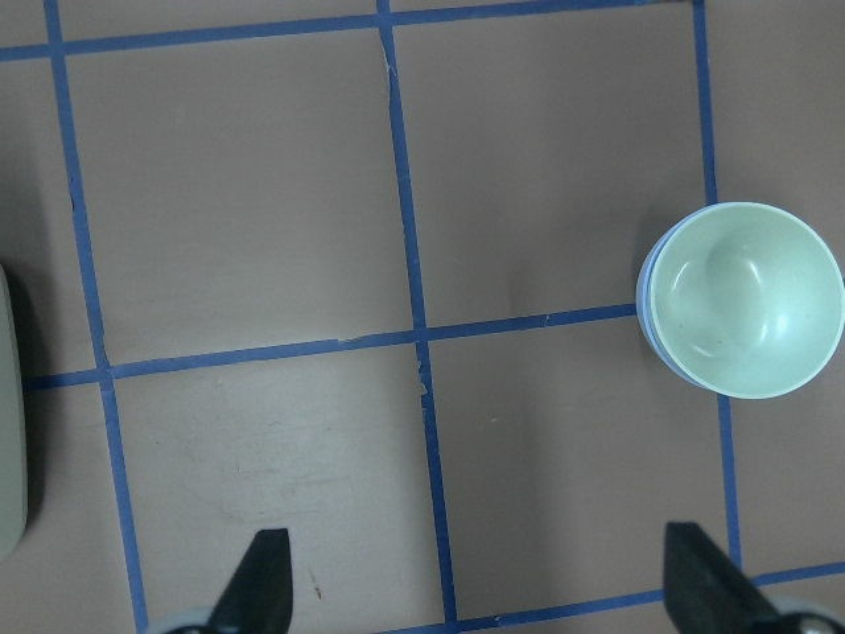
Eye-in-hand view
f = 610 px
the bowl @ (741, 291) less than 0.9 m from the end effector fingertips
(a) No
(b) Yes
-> (b) Yes
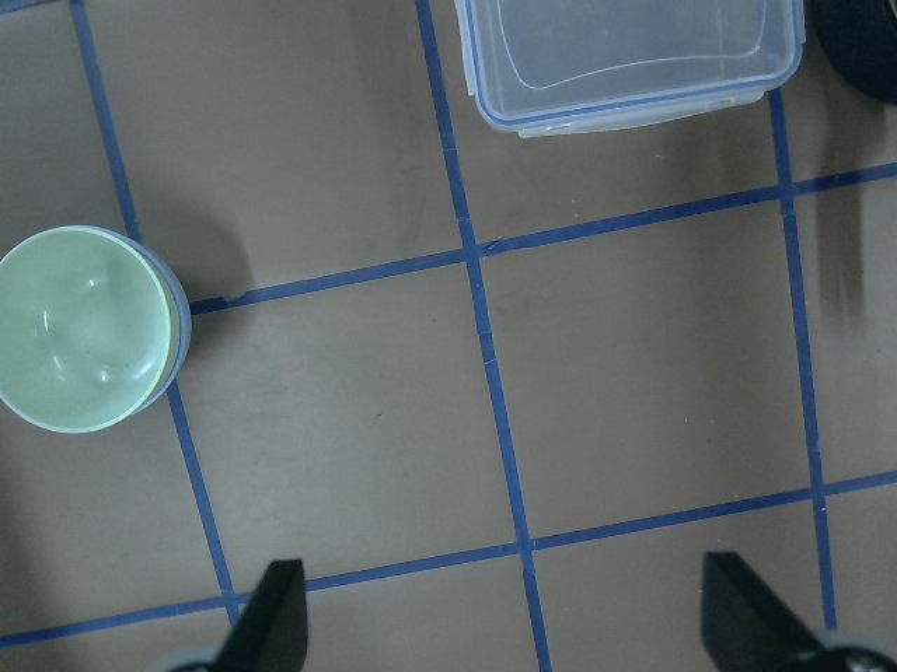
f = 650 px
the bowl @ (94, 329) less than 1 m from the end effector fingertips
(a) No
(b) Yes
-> (b) Yes
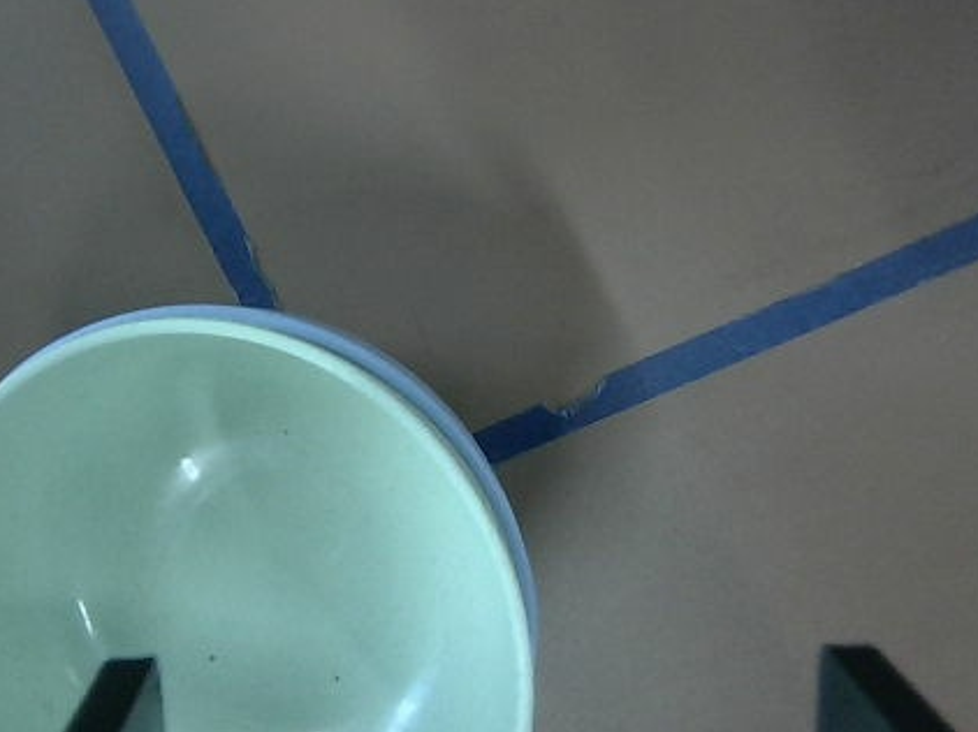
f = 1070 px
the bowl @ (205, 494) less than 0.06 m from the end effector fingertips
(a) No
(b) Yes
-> (a) No
